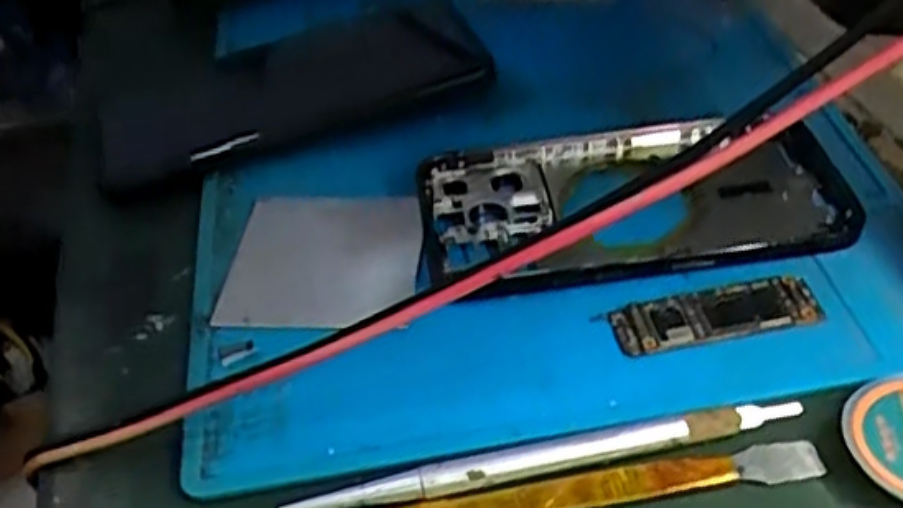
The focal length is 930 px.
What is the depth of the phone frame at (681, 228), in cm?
32.3
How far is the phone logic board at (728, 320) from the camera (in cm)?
28.6
